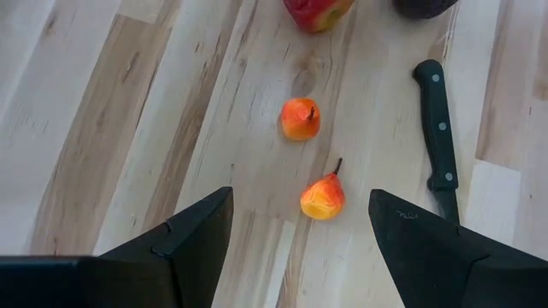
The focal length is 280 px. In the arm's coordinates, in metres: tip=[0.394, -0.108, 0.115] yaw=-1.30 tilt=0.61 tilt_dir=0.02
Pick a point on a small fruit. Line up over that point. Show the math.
Small fruit: pixel (300, 116)
Where the gripper would land: (268, 214)
Gap right in the image ≈ 0.018 m
Gap up in the image ≈ 0.064 m
Image right, in the arm's axes = (cos(yaw), sin(yaw)) = (cos(-1.30), sin(-1.30)) = (0.267, -0.964)
Image up, in the arm's axes = (-sin(yaw), cos(yaw)) = (0.964, 0.267)
Move = gap right · image right + gap up · image up = 0.018 · (0.267, -0.964) + 0.064 · (0.964, 0.267) = (0.067, 0.000) m
New position = tip + move = (0.394, -0.108) + (0.067, 0.000) = (0.461, -0.108) m
Distance to move = √(0.067² + 0.000²) = 0.067 m
Lined up to begin with (within 0.02 m)? 0.067 ≥ 0.02, so no
